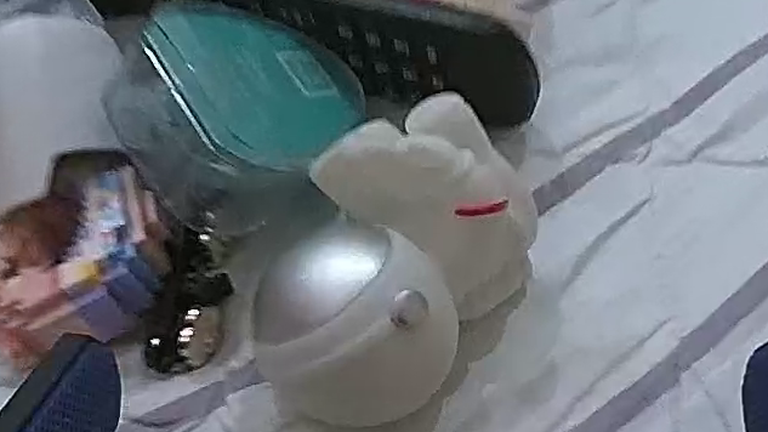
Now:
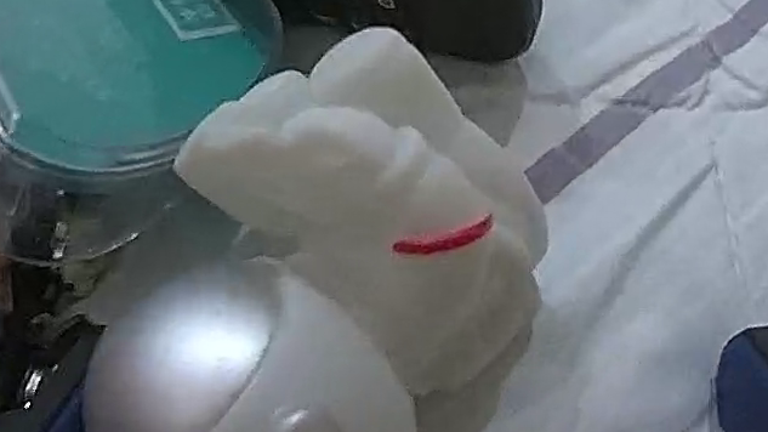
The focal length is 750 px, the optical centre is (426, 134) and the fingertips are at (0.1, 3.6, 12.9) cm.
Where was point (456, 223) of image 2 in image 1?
[493, 199]
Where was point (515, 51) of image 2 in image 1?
[519, 121]
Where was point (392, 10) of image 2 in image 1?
[442, 88]
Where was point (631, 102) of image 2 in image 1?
[597, 157]
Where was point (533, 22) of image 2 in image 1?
[533, 103]
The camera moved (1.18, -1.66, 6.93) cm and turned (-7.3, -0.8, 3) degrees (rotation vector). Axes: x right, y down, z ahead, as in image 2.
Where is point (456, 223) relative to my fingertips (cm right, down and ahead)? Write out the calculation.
In image 1: (493, 199)
Lens distortion: small
Without the rotation = (493, 199) rotated by (7.3, 0.8, -3) degrees = (504, 99)
Disparity in y = 99 - 223 = -124 px
Pixels from centre = 99 - 134 = -35 px
Depth = (focal length * move down - pixels from centre * move ahead) / disparity = (750 * (-1.66) - (-35) * 6.93) / (-124) = (-1245 - (-242.55)) / (-124) = -1002.45 / (-124) = 8.1 cm
Right of the camera = (x - centre x) * depth / focal length = (456 - 426) * 8.1 / 750 = 0.3 cm
Down from the camera = (y - centre y) * depth / focal length = (223 - 134) * 8.1 / 750 = 1.0 cm
From the fingertips = (right, down, depth) - fingertips = (0.3, 1.0, 8.1) - (0.1, 3.6, 12.9) = (0.2, -2.6, -4.8) cm
Between the fingers? no
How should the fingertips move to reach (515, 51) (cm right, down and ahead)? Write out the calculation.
In image 1: (519, 121)
Lens distortion: small
Without the rotation = (519, 121) rotated by (7.3, 0.8, -3) degrees = (527, 19)
Disparity in y = 19 - 51 = -32 px
Pixels from centre = 19 - 134 = -115 px
Depth = (focal length * move down - pixels from centre * move ahead) / disparity = (750 * (-1.66) - (-115) * 6.93) / (-32) = (-1245 - (-796.95)) / (-32) = -448.05 / (-32) = 14.0 cm
Right of the camera = (x - centre x) * depth / focal length = (515 - 426) * 14.0 / 750 = 1.7 cm
Down from the camera = (y - centre y) * depth / focal length = (51 - 134) * 14.0 / 750 = -1.5 cm
From the fingertips = (right, down, depth) - fingertips = (1.7, -1.5, 14.0) - (0.1, 3.6, 12.9) = (1.6, -5.1, 1.1) cm
Between the fingers? no
